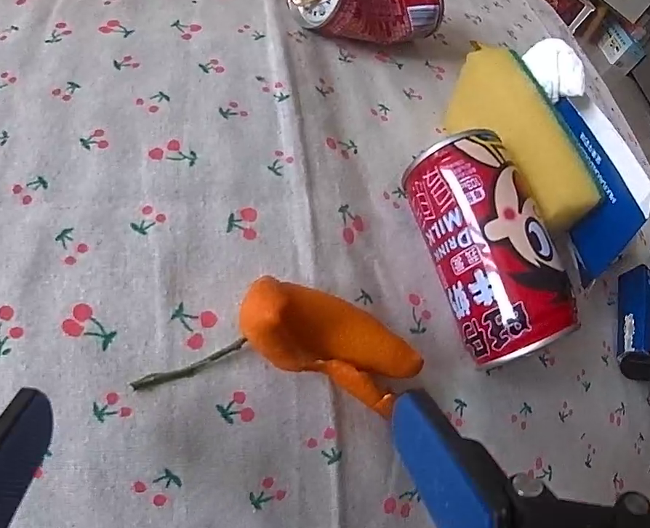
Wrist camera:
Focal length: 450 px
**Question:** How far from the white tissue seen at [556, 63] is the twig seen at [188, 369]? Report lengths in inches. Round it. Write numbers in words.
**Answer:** Eight inches.

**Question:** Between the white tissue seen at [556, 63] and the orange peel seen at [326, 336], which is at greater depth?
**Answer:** The white tissue.

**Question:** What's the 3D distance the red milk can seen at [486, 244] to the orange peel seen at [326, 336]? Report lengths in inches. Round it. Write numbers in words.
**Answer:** Three inches.

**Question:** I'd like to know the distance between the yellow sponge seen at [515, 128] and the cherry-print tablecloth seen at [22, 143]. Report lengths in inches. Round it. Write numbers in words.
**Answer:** Eight inches.

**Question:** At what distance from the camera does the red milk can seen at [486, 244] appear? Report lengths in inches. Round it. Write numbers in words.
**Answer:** Six inches.

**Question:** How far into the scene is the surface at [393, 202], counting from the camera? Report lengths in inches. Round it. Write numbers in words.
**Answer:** Eight inches.

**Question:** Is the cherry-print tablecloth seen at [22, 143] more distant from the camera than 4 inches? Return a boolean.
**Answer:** True

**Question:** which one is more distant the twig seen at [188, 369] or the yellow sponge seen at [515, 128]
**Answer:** The yellow sponge.

